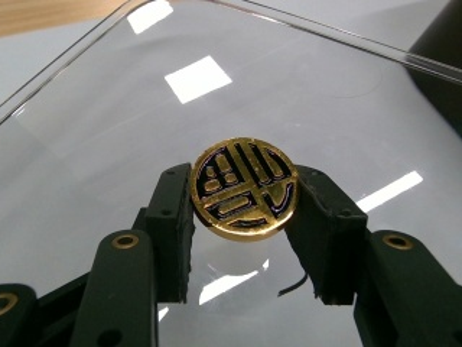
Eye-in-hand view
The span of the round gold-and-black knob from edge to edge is 0.032 m.
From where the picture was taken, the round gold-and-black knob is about 0.094 m away.
